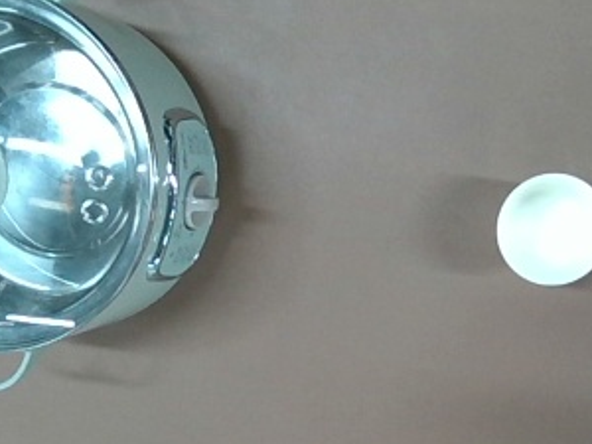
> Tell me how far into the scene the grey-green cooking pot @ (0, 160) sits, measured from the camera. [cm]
50.0
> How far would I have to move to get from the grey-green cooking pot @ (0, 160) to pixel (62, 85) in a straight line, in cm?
12.1
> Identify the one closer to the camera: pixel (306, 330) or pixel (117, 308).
pixel (117, 308)
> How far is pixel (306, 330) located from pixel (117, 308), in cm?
16.1
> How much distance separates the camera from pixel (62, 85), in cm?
60.3
